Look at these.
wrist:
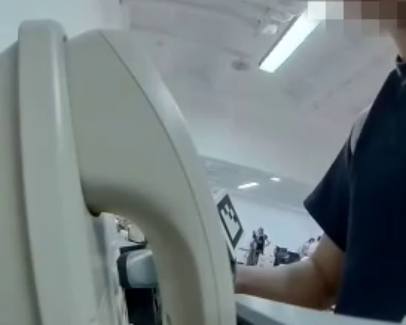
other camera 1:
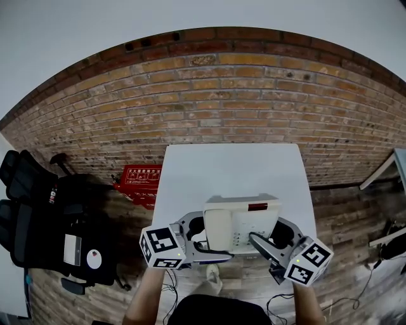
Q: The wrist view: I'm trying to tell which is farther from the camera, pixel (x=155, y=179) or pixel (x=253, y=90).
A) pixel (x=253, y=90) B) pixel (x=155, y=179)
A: A
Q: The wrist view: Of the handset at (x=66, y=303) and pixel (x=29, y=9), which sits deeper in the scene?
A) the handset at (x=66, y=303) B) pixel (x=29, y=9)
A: B
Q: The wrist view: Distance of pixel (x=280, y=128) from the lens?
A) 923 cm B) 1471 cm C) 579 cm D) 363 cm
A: D
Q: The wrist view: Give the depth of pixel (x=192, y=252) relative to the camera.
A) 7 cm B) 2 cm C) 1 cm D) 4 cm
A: A
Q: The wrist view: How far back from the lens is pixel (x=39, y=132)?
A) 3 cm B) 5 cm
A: B
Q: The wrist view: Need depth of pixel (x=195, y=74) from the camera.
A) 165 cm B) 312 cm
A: B
